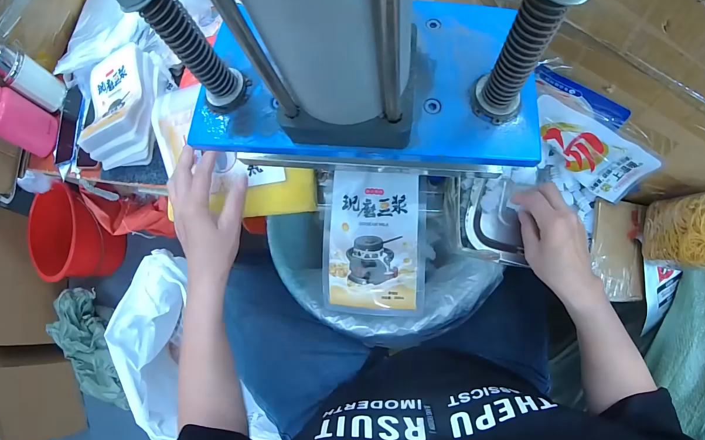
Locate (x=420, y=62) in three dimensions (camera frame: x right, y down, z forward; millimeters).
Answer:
(43, -100, 213)

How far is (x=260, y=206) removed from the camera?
0.439 m

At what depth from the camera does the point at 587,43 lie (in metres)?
0.216

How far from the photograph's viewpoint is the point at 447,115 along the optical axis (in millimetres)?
207

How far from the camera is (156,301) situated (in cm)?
73.1

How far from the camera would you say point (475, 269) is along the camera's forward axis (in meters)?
0.505

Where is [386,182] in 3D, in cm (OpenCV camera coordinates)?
(3.6, -4.0, 38.4)

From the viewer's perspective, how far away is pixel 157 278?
2.374ft

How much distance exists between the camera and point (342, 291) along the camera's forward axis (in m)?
0.387

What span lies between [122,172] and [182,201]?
9.94 inches

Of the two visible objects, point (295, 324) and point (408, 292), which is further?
point (295, 324)

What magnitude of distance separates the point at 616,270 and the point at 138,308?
90.4cm

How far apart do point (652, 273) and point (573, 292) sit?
157 millimetres

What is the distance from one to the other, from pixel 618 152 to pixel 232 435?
1.690 feet

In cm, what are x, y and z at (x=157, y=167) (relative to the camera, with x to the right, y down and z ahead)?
(-29.8, -6.7, 48.7)

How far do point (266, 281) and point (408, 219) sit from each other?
0.906 ft

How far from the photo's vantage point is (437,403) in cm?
28.1

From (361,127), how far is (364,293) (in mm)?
232

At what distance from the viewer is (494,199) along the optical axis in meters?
0.399
